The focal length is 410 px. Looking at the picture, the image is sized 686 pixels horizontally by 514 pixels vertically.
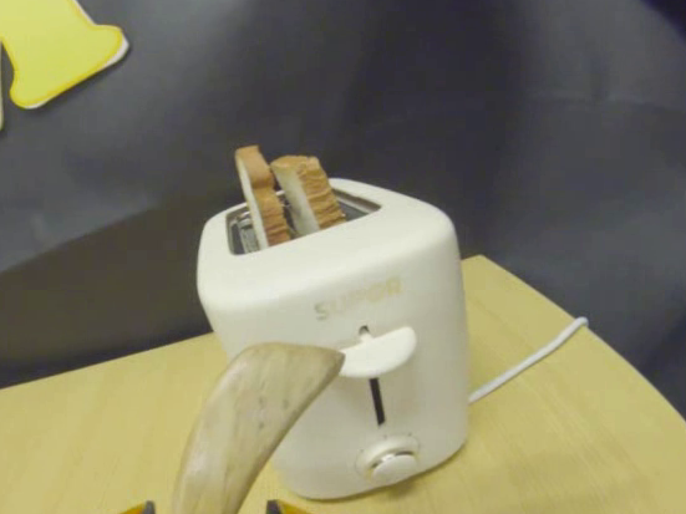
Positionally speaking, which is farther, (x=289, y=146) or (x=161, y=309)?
(x=161, y=309)

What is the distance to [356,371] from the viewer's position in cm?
15.7

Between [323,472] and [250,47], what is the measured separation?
37.1cm

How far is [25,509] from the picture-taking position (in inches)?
7.64

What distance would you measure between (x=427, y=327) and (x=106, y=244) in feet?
1.141

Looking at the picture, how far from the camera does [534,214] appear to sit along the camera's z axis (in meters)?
0.420

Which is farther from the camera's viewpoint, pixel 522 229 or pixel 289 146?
pixel 522 229

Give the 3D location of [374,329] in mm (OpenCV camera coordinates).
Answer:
(13, 33, 169)

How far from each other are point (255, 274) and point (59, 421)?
0.345 meters

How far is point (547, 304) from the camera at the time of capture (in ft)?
1.177

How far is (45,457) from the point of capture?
261 millimetres

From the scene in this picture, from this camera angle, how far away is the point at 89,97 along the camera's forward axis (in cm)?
32.1

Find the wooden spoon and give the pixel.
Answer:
(232, 457)

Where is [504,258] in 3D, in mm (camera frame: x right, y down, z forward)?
(190, -10, 454)

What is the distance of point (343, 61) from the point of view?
337 mm

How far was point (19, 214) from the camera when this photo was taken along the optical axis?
355 millimetres

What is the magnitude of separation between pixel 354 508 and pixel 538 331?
0.735ft

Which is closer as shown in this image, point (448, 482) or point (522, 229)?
point (448, 482)
